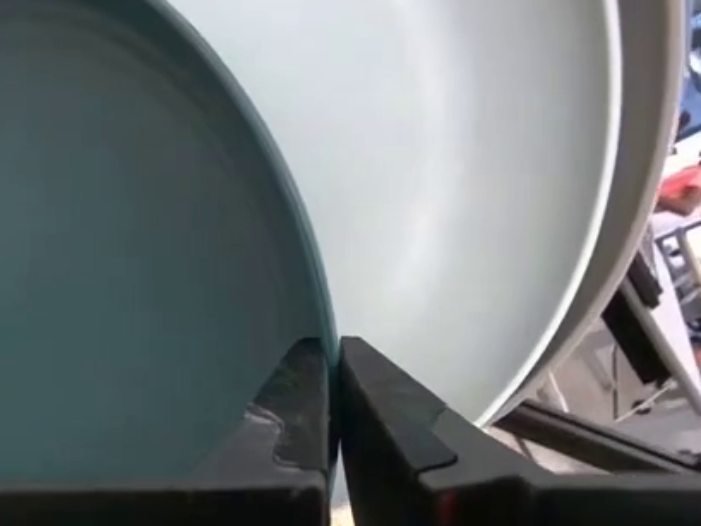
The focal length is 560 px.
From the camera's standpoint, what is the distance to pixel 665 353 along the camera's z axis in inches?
35.08

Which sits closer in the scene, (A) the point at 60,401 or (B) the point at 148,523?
(B) the point at 148,523

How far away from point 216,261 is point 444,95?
77mm

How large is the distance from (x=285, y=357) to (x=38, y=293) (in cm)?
8.3

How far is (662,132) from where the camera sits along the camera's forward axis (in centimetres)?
14.5

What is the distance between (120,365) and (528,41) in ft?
0.42

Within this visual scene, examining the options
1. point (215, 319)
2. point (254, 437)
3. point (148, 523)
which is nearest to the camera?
point (148, 523)

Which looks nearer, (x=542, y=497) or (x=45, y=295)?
(x=542, y=497)

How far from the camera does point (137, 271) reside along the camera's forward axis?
0.13m

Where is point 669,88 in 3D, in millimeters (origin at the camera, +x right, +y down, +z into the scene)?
(75, -41, 142)

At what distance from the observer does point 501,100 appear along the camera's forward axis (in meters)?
0.15

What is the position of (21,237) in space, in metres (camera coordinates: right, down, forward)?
(-0.085, -0.007, 0.134)

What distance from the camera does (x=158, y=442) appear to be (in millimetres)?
132

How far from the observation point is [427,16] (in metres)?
0.15

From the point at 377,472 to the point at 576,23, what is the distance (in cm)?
11.7

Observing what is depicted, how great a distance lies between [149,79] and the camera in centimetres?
12.1

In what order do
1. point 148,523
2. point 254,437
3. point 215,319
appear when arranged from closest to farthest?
point 148,523, point 254,437, point 215,319

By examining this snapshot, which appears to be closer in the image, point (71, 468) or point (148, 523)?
point (148, 523)

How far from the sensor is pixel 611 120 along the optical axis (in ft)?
0.47

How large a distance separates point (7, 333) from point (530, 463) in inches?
5.32

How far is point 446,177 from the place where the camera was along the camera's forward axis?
0.521ft

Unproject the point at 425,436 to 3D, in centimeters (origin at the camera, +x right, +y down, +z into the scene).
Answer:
(0.9, 2.1, 6.8)

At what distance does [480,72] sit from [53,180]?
11.2 cm
